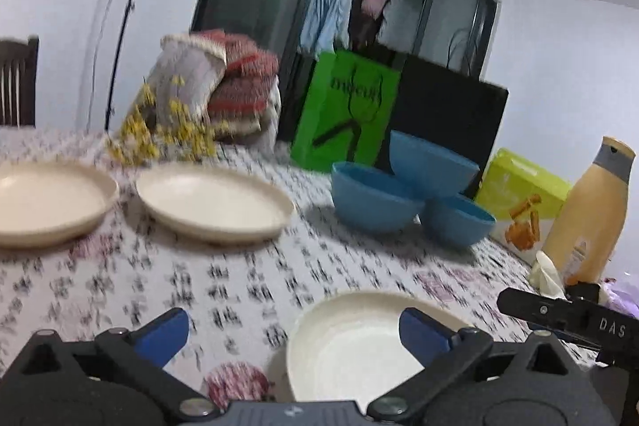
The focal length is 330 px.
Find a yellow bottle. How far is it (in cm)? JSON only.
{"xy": [570, 239], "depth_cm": 46.1}
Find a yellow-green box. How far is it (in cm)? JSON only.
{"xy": [525, 197], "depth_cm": 60.0}
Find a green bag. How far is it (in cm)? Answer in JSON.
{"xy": [351, 96], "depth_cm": 68.2}
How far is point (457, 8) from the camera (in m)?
2.183
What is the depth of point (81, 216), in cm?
32.1
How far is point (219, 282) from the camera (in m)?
0.295
